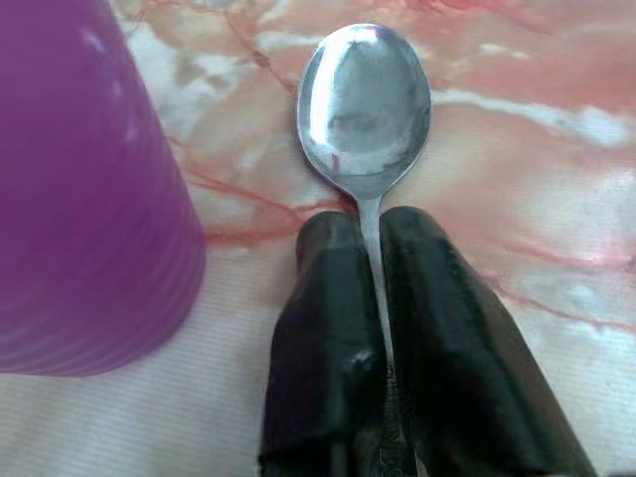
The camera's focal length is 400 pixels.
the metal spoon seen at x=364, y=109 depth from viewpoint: 5.0 inches
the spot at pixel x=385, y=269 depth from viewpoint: 4.0 inches
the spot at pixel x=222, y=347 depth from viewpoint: 3.6 inches
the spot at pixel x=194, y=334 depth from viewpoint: 3.7 inches
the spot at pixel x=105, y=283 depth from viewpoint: 2.4 inches
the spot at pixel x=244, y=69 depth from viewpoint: 5.6 inches
